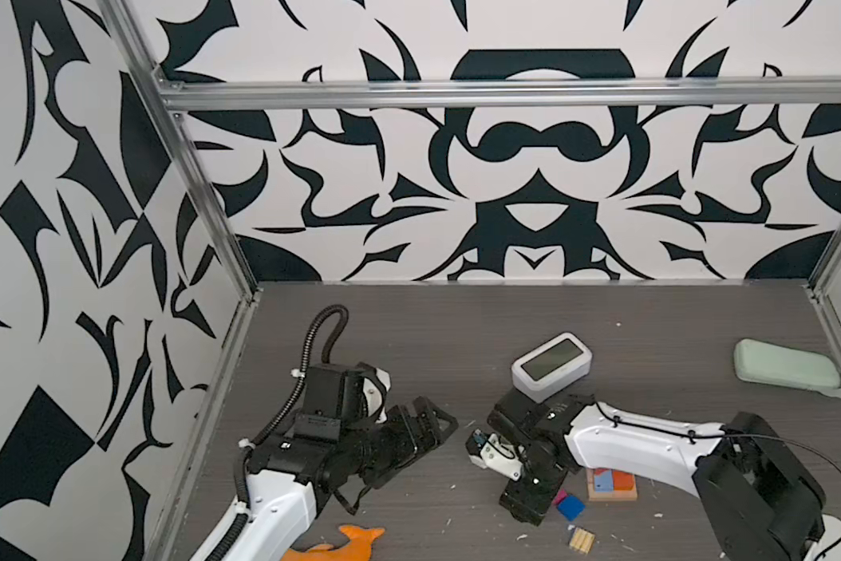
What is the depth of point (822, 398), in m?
1.05
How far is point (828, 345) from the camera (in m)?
1.16
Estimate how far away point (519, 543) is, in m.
0.90
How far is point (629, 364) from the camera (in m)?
1.09
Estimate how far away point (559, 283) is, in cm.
129.1
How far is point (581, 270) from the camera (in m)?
1.26
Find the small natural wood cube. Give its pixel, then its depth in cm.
(581, 540), 88.3 cm
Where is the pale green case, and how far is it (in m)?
(756, 361), 1.083 m
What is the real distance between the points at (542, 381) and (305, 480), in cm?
53.4
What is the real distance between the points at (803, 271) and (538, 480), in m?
0.82
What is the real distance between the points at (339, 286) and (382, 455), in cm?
64.1
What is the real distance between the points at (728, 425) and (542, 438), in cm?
21.4
